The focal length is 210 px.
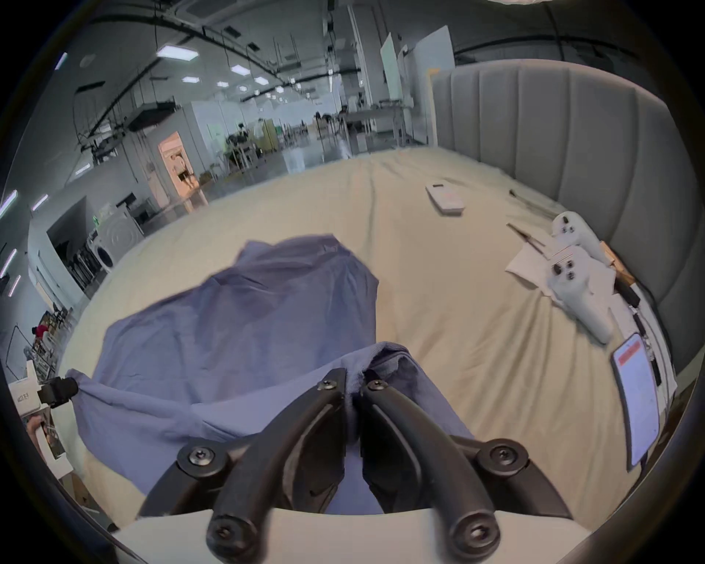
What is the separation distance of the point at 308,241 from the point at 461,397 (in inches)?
10.53

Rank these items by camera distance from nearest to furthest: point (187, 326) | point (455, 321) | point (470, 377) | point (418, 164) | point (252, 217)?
point (470, 377), point (455, 321), point (187, 326), point (252, 217), point (418, 164)

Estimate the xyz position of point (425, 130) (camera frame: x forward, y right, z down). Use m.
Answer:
(2.641, 1.157, -2.431)

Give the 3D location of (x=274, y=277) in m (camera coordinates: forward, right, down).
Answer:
(0.258, -0.102, -0.006)

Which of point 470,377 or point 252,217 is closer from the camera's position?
point 470,377

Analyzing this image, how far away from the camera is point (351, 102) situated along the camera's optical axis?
5.079m

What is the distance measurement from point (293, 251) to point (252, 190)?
624 millimetres

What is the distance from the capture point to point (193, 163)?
4.714 m

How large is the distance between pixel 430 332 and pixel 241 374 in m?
0.192

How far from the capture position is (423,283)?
0.748 feet

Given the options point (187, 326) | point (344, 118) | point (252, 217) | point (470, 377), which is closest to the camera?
point (470, 377)

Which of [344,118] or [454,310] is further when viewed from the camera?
[344,118]

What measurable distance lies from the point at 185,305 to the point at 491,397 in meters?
0.410

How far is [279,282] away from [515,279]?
0.973ft

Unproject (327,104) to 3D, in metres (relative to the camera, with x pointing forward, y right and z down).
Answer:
(5.026, -0.811, -5.652)

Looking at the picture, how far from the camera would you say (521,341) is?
0.152 m

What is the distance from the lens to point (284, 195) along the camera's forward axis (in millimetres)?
545

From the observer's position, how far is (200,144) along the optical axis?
4.415m

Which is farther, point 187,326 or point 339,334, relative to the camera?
point 187,326

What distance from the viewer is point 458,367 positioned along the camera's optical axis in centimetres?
15.4

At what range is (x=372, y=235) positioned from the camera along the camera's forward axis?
1.024 feet

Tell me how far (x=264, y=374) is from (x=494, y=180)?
2.001 feet

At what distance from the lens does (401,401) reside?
0.240 ft
